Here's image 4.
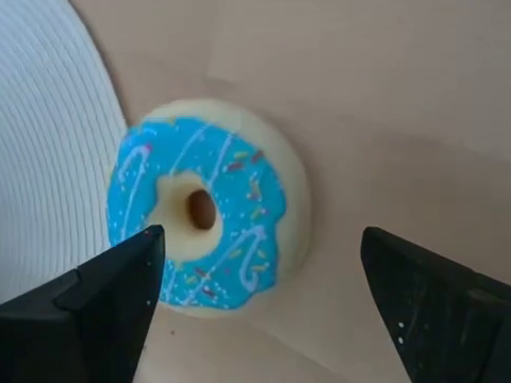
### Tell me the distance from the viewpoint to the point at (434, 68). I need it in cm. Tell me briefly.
11.5cm from the camera.

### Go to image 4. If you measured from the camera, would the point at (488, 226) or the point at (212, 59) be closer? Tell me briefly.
The point at (488, 226) is closest.

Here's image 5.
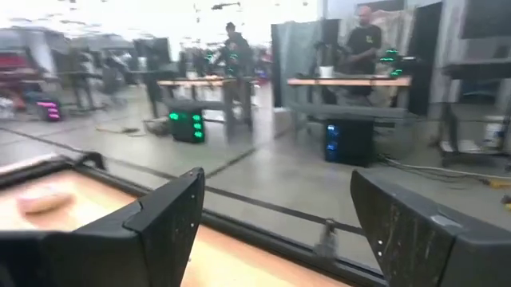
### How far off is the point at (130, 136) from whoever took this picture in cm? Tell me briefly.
Maybe 451.4cm.

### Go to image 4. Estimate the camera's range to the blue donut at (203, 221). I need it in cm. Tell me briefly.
That's 13.5cm.

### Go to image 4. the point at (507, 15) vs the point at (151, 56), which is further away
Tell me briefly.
The point at (151, 56) is deeper.

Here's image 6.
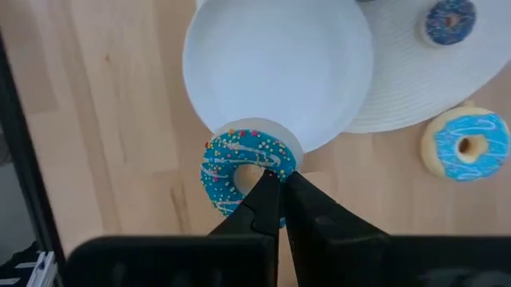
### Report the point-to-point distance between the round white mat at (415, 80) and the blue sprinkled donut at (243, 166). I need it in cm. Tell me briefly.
26.8cm or so.

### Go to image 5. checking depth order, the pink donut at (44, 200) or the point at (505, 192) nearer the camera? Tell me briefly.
The pink donut at (44, 200), I think.

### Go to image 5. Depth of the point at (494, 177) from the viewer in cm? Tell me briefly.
Approximately 227.3cm.

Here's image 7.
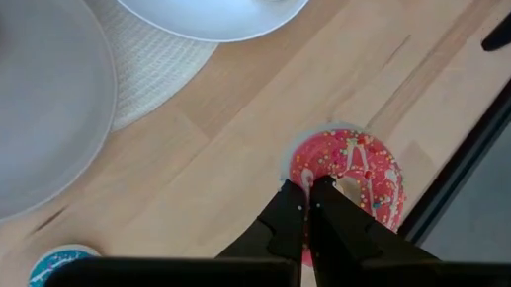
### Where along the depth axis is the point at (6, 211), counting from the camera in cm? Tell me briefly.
The depth is 21.4cm.

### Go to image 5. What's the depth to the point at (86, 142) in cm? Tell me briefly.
423.0cm from the camera.

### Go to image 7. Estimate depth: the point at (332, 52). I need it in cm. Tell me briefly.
29.2cm from the camera.

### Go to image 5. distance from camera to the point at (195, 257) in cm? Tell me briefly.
About 34.9cm from the camera.

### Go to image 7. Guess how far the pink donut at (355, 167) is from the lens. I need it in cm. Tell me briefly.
Maybe 10.4cm.

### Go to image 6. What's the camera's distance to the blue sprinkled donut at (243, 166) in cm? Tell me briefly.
Roughly 10.6cm from the viewpoint.

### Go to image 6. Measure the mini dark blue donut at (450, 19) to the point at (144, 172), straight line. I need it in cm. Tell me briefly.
It's about 38.0cm.

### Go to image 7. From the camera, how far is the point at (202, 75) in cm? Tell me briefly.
Maybe 26.3cm.

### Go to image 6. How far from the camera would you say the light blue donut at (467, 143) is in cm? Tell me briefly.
Somewhere near 28.1cm.

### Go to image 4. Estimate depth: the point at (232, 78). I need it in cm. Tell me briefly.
Depth: 14.2cm.

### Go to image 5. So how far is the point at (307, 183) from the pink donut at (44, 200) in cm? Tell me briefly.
roughly 233.2cm

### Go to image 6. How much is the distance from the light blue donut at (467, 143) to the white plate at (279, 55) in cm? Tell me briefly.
Around 23.0cm.

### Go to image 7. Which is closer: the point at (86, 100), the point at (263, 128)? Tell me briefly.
The closer one is the point at (86, 100).

